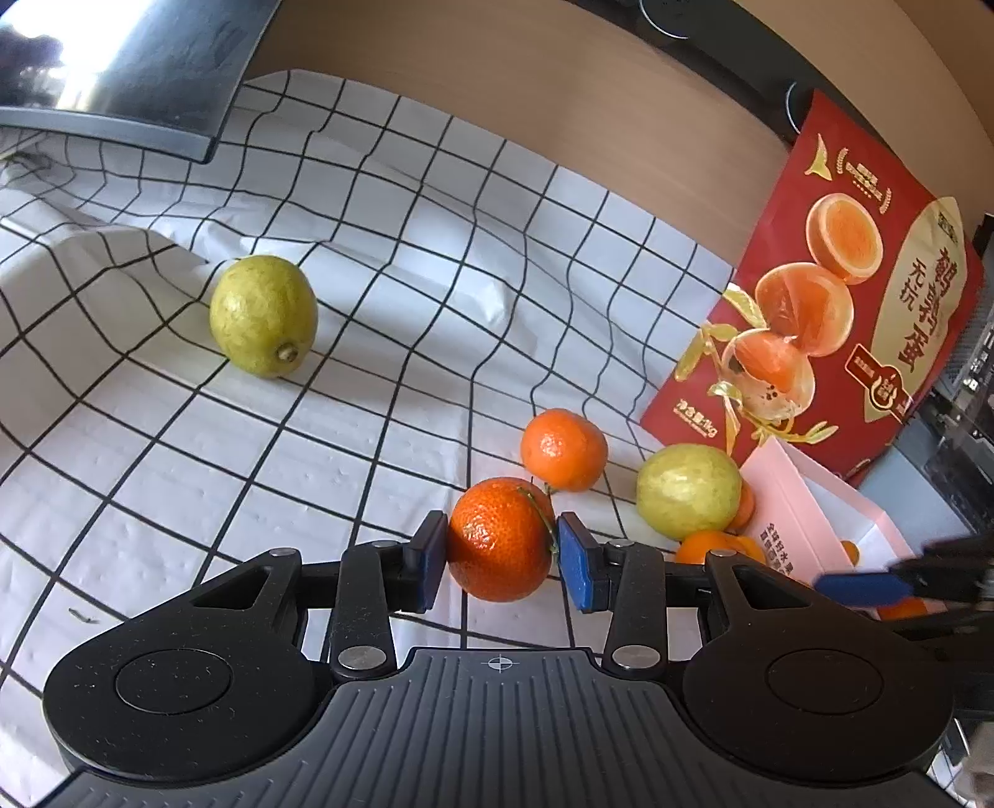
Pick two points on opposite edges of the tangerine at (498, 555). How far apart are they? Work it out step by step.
Physical size ≈ 4.1 cm
Edges: (495, 601), (504, 477)
Apparent size = √((504 − 495)² + (601 − 477)²) = 124 px
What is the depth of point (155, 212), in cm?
25.9
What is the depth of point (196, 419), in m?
0.176
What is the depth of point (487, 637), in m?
0.160
